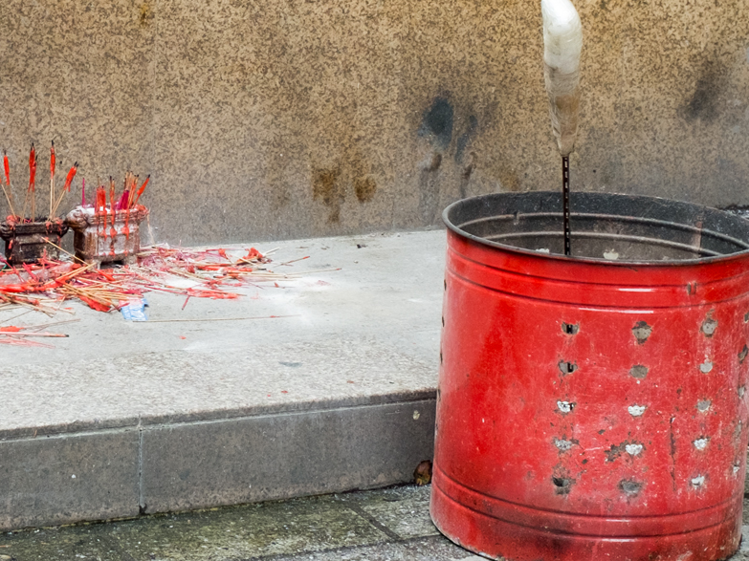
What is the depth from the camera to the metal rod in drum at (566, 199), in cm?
516.4
